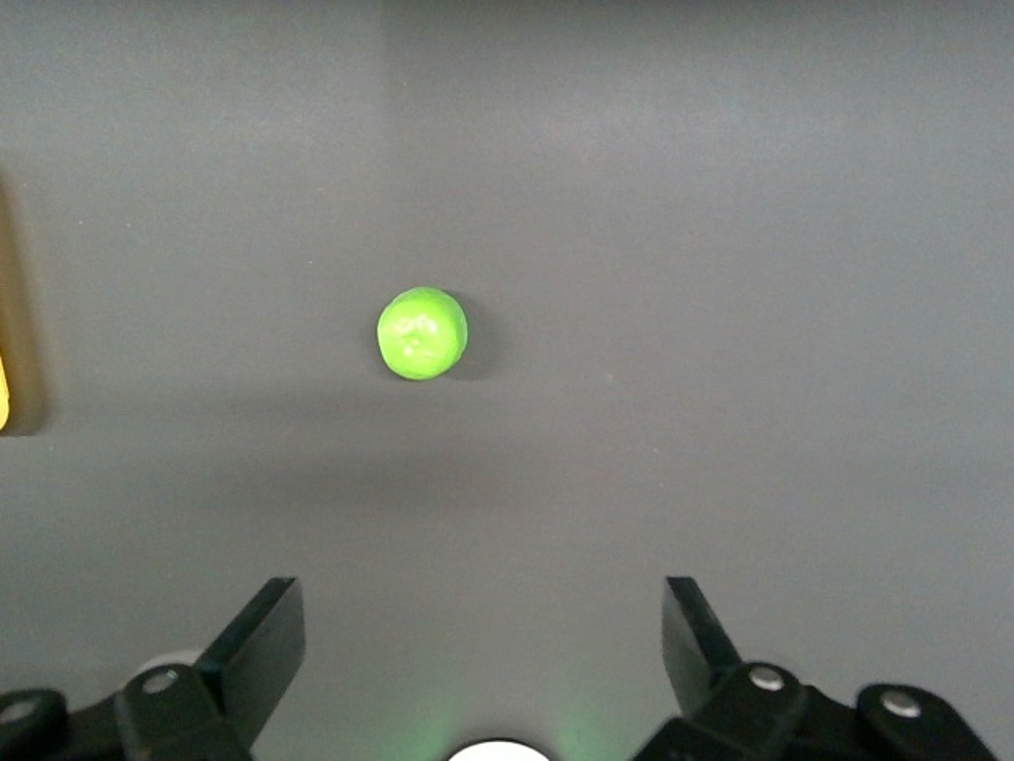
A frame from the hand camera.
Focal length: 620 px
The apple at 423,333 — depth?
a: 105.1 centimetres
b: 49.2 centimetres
b: 49.2 centimetres
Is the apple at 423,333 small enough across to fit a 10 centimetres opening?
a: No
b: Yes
b: Yes
